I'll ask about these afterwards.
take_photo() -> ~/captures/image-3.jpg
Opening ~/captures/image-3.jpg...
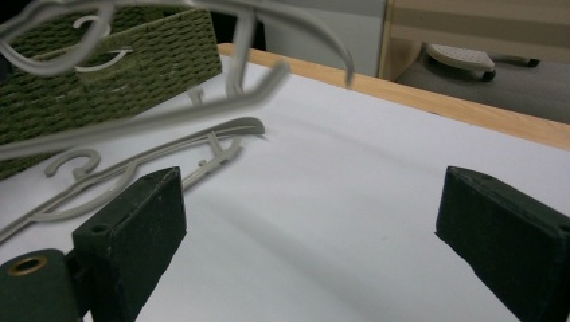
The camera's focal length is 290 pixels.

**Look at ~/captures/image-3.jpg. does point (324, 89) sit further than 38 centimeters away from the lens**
Yes

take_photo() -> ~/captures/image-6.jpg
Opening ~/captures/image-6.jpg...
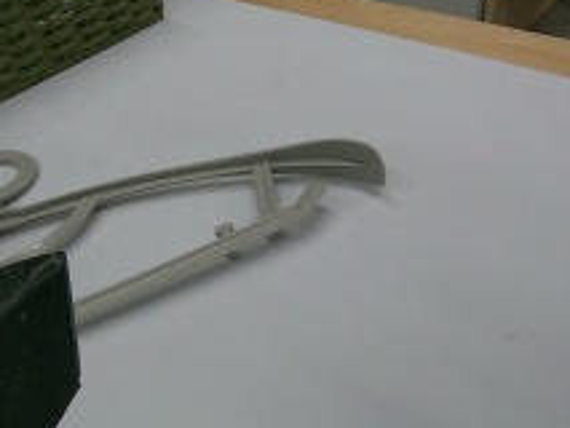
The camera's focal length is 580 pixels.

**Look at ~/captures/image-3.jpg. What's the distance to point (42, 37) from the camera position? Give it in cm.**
Seen from the camera, point (42, 37) lies at a depth of 53.5 centimeters.

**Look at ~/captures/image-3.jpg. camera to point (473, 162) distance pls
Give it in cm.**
The picture puts point (473, 162) at a depth of 32.1 centimeters.

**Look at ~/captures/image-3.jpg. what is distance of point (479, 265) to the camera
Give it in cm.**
Relative to the camera, point (479, 265) sits at a depth of 8.0 centimeters.

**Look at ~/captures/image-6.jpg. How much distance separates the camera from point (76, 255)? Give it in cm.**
The depth of point (76, 255) is 31.7 centimeters.

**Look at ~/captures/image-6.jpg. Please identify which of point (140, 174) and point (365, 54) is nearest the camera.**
Measured from the camera, the closer of point (140, 174) and point (365, 54) is point (140, 174).

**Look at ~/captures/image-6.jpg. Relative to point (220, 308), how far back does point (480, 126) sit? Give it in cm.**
The additional distance from the camera to point (480, 126), beyond point (220, 308), is 8.9 centimeters.

